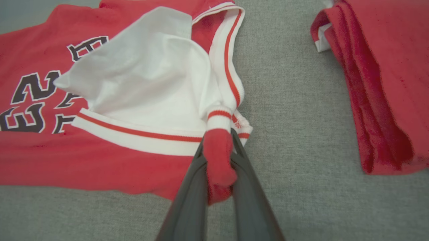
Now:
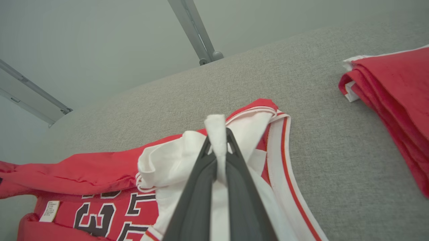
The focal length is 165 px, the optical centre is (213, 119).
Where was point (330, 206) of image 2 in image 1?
[263, 170]
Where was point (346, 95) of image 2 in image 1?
[316, 43]
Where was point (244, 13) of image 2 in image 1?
out of view
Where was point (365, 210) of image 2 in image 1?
[298, 178]
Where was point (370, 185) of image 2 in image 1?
[311, 152]
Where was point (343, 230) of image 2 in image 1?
[270, 197]
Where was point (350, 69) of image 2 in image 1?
[330, 5]
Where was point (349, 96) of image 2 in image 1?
[319, 44]
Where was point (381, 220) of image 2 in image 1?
[311, 189]
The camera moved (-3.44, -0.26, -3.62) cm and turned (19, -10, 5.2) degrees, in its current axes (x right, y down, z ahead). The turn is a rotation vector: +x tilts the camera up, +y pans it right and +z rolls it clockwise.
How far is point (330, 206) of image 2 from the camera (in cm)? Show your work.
Same point in image 1: (263, 170)
Lens distortion: small
Corrected for the turn = (263, 170) rotated by (-19, 10, -5.2) degrees = (319, 240)
Parallax in y = 240 - 206 = 34 px
Pixels from centre = 240 - 119 = 121 px
Depth = (focal length · move down - pixels from centre · move ahead) / parallax = (165 · (-0.26) - 121 · (-3.62)) / 34 = (-42.9 - (-438.02)) / 34 = 395.12 / 34 = 11.6 cm
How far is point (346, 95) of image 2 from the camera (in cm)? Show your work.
Same point in image 1: (316, 43)
Lens distortion: small
Corrected for the turn = (316, 43) rotated by (-19, 10, -5.2) degrees = (342, 87)
Parallax in y = 87 - 95 = -8 px, too small to triangulate
Depth ≈ 17.1 cm
